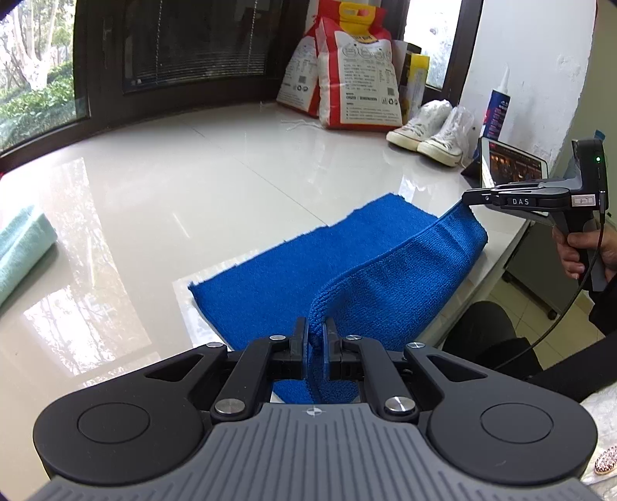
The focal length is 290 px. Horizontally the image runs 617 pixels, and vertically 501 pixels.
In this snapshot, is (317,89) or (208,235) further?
(317,89)

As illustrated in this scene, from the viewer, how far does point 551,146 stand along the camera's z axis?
504 millimetres

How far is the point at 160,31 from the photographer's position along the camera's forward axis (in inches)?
21.85

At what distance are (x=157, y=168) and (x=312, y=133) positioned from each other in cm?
37.2

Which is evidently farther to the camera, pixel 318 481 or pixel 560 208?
pixel 560 208

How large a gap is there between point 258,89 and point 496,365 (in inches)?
40.34

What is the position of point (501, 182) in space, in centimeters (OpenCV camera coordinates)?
(37.6, -14.5, 48.8)

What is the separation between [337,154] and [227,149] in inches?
8.63

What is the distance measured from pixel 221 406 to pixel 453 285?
0.249 m

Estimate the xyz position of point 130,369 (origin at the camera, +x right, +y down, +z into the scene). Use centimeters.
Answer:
(-14.4, 9.0, 17.7)

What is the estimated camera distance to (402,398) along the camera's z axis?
6.2 centimetres

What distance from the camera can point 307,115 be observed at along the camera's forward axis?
0.790 meters

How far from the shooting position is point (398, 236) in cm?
34.9

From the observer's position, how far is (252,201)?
38.3 centimetres

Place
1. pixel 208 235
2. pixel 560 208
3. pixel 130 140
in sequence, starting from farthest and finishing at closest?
pixel 130 140 → pixel 208 235 → pixel 560 208

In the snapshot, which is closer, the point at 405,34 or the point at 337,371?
the point at 337,371

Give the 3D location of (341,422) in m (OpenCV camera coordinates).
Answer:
(0.005, 0.036, 0.055)

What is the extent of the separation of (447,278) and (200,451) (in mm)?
250

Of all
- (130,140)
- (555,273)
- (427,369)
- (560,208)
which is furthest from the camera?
(555,273)

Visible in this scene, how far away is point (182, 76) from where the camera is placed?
70.1cm

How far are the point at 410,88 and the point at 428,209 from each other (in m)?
0.482

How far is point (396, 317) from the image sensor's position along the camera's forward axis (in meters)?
0.201

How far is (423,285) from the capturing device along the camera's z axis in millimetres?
229
